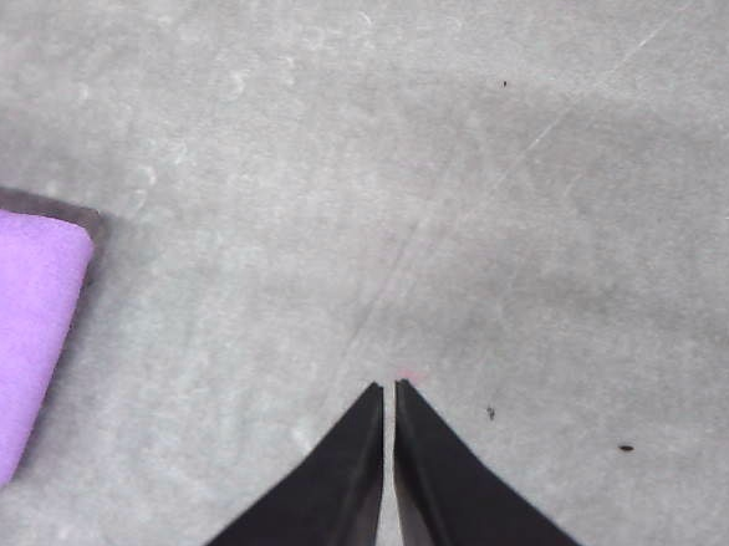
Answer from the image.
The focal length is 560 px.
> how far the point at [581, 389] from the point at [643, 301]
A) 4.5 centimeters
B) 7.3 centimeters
A)
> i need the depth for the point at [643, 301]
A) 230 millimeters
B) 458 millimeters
A)
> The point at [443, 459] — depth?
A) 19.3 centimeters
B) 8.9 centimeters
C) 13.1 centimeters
B)
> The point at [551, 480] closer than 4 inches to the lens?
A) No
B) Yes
A)
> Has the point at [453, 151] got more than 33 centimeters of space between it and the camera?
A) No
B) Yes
A)
